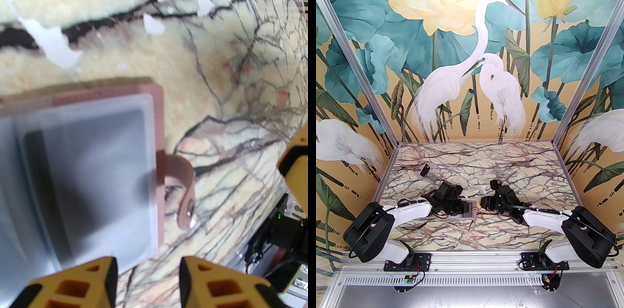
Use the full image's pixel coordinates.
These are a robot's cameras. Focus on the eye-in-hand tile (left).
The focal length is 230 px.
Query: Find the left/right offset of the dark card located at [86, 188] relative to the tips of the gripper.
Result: Seen from the wrist camera, the dark card located at [86, 188] is offset from the fingertips by 21 mm left.
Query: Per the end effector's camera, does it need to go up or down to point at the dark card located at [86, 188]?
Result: In my own camera frame, to point at the dark card located at [86, 188] I have to go up.
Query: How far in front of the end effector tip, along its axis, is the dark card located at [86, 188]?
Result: Along the tool axis, the dark card located at [86, 188] sits beyond the tool tip by 17 mm.
